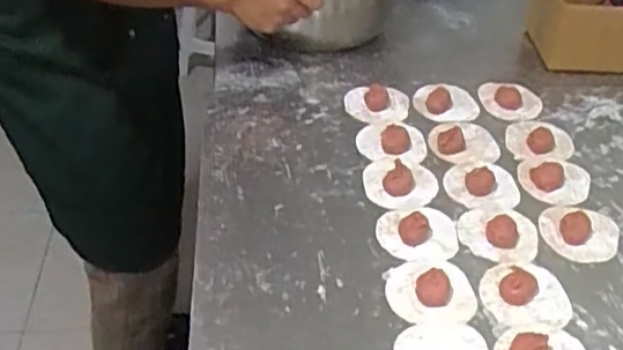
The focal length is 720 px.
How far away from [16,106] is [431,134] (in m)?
0.574

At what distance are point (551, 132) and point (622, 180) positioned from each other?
10.0cm

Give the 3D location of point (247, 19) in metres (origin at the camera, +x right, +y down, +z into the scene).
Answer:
(-0.083, -0.206, 0.951)

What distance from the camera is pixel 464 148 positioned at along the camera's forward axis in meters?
0.842

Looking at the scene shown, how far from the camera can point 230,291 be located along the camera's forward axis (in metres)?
0.676

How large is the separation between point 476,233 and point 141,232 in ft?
2.021

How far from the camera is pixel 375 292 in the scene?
2.252 feet

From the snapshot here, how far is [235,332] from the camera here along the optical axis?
25.52 inches

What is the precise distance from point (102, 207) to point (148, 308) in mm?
178

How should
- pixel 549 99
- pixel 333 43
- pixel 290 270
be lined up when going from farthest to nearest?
1. pixel 333 43
2. pixel 549 99
3. pixel 290 270

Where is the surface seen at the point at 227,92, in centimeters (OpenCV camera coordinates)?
(-11.0, -10.8, 95.1)

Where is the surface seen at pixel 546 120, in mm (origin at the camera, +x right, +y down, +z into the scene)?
(292, -68, 885)

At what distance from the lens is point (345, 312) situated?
66.6 centimetres

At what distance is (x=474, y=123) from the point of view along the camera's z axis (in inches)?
35.13

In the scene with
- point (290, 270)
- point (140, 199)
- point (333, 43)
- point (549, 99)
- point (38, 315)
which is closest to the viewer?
point (290, 270)

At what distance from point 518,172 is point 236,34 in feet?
1.410

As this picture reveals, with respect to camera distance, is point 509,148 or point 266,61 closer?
point 509,148

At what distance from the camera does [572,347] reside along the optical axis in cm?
63.4

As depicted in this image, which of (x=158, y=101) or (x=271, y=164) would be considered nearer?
(x=271, y=164)

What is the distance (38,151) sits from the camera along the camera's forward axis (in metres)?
1.077

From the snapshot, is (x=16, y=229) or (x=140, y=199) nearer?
(x=140, y=199)

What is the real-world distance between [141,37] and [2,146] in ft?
3.391

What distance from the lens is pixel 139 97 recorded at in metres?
1.065
